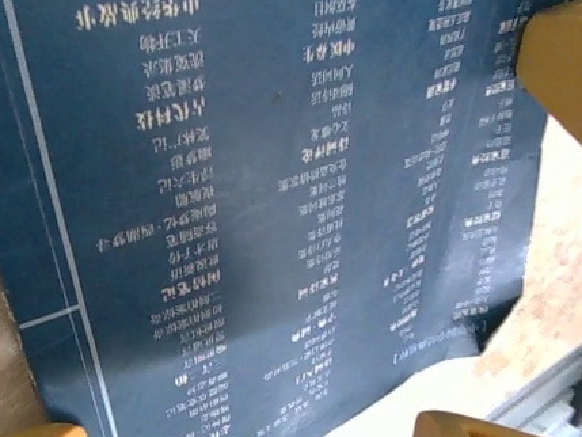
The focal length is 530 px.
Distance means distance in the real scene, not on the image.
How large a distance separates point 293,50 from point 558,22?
0.209 ft

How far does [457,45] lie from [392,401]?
0.12m

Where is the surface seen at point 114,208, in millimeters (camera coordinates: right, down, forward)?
(-26, -1, 76)

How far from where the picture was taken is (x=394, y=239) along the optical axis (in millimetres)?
124

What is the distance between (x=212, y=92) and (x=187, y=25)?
0.034 ft

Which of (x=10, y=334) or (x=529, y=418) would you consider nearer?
(x=10, y=334)

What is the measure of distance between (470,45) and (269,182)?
0.177 ft

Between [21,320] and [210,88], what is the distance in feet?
0.14

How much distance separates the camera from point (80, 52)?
0.07 metres

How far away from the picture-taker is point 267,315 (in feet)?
0.35

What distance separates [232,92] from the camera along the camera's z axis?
0.08 meters

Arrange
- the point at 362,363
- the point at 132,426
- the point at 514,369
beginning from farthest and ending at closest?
the point at 514,369, the point at 362,363, the point at 132,426

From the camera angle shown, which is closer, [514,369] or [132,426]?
[132,426]

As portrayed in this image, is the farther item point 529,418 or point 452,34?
point 529,418

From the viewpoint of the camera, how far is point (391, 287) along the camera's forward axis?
13.2 cm

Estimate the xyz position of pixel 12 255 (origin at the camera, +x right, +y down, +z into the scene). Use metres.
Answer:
(-0.038, 0.005, 0.069)

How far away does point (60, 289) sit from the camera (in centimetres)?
7.5

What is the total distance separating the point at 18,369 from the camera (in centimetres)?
8.3

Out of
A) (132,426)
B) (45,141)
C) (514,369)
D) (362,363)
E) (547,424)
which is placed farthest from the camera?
(547,424)

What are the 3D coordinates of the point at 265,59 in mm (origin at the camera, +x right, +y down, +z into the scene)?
(-4, -24, 82)

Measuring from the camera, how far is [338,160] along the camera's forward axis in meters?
0.10

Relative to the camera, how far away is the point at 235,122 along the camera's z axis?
0.08m
